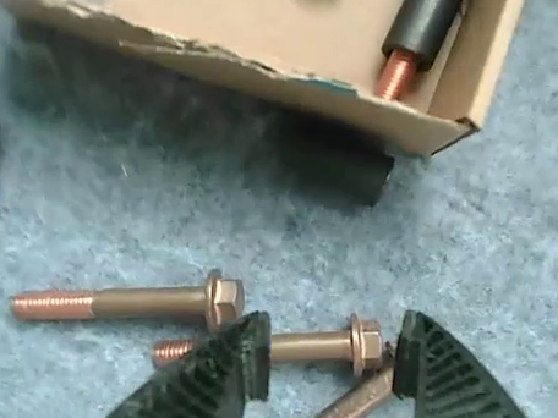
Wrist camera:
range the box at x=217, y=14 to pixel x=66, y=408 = 14.2 cm
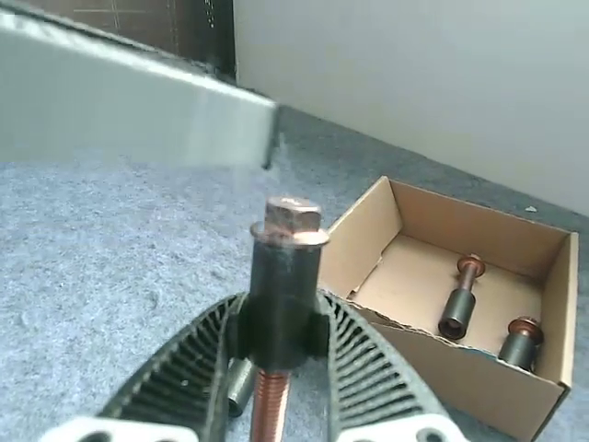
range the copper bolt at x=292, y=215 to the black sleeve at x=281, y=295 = 2.1 cm
